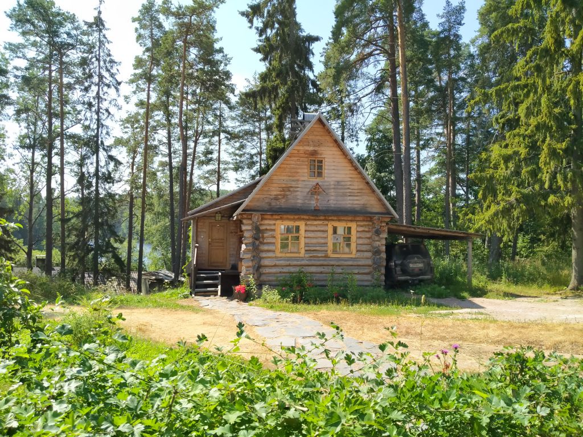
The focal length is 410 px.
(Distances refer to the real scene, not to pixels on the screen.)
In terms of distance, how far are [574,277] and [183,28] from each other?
2618cm

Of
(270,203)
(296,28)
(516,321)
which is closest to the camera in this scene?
(516,321)

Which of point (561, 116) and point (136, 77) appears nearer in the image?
point (561, 116)

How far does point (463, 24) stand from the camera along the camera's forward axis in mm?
30250

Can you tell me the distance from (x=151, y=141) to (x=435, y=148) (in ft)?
77.1

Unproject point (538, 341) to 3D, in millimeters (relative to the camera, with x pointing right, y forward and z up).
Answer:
(4875, 8055, -2429)

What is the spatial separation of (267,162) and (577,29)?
1708 centimetres

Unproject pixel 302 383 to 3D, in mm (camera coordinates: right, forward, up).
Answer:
(79, 2898, -1173)

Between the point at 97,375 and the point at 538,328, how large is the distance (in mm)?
9771

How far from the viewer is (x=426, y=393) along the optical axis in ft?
8.59

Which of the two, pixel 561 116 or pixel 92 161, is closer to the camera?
pixel 561 116

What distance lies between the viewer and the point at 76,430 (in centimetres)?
197

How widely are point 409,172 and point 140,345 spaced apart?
18.0 metres

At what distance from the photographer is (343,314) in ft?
37.0

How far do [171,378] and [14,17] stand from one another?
104 ft

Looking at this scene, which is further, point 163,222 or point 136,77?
point 163,222

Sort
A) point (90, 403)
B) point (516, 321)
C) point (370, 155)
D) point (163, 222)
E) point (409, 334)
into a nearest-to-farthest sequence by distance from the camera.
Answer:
1. point (90, 403)
2. point (409, 334)
3. point (516, 321)
4. point (370, 155)
5. point (163, 222)

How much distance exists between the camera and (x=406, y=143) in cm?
2123

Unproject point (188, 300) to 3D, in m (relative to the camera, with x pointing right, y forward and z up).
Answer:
(-3.90, 15.43, -3.08)

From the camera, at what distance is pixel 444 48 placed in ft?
95.8

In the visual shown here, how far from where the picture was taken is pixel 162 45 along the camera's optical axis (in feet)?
85.7

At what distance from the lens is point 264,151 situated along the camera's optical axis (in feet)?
123

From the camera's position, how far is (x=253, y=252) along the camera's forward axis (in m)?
15.7
